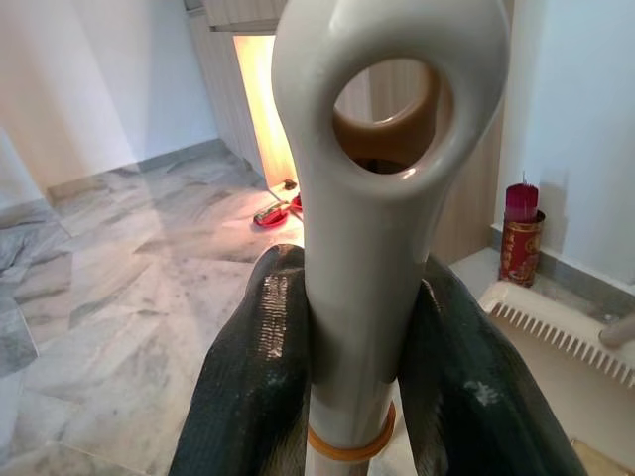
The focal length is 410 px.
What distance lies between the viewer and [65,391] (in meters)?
1.080

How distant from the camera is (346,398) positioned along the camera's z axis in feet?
0.280

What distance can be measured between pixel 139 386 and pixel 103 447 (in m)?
0.164

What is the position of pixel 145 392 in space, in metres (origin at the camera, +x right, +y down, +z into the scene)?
(-0.462, 0.403, 1.041)

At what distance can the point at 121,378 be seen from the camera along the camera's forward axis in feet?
3.588

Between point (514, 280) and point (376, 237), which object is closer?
point (376, 237)

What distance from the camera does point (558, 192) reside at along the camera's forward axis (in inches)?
42.33

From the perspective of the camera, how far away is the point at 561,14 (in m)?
0.918

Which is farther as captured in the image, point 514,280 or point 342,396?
point 514,280

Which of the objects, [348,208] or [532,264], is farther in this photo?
[532,264]

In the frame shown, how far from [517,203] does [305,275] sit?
110.1 centimetres

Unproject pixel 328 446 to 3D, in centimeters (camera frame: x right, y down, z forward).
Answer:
(0.1, 5.1, 9.8)

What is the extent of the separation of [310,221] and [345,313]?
0.056ft

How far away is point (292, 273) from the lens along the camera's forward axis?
7.6 cm

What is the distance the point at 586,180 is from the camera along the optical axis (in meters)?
0.994

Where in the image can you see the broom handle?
[382, 148]

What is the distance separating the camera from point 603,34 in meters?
0.862

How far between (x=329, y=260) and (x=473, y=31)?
0.141ft
